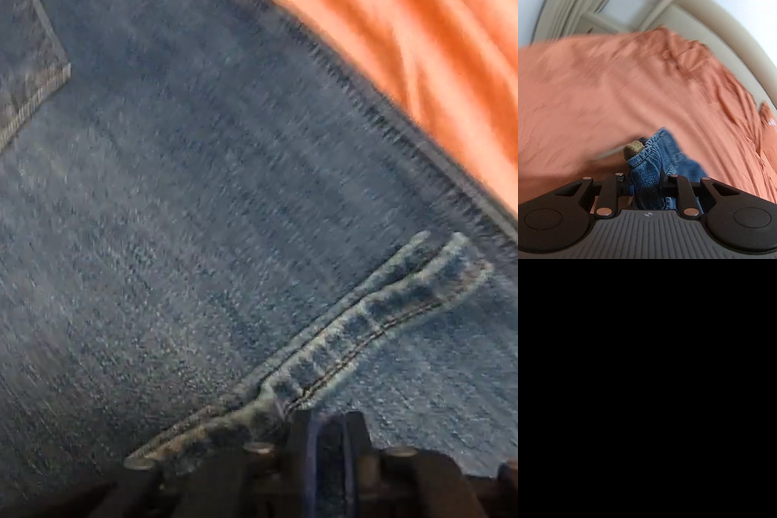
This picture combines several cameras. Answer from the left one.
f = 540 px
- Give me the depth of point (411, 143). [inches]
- 7.9 in.
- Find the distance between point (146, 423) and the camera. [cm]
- 14.4 cm.
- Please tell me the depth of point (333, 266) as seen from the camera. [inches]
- 6.8 in.
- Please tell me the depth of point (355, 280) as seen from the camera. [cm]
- 17.0 cm.
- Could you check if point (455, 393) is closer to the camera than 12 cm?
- No.
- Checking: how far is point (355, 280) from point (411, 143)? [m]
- 0.065 m.
